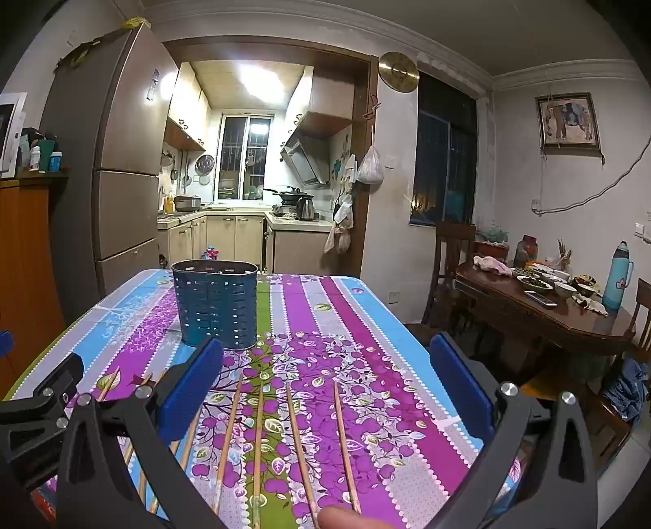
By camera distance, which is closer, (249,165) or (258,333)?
(258,333)

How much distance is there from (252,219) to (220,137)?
56.93 inches

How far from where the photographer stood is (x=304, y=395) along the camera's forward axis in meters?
0.321

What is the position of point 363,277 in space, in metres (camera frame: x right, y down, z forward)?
(0.258, 0.060, 1.737)

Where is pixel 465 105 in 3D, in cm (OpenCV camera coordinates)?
(130.9, -155.0, 171.7)

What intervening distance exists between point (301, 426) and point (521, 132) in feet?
8.333

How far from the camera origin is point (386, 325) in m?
0.546

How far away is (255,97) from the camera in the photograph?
8.472 ft

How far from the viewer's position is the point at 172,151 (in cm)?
244.6

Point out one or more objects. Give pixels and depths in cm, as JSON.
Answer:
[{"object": "blue holder", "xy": [216, 305], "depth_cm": 37.3}]

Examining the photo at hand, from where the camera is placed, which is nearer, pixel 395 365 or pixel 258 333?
pixel 395 365

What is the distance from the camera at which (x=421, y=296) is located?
6.447 ft

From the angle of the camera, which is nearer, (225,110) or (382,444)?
(382,444)

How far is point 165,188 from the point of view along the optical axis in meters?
2.444

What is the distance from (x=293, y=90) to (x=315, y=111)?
128.3 cm

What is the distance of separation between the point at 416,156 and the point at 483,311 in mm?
1276

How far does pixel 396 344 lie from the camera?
1.547ft

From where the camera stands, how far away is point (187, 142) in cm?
234.9
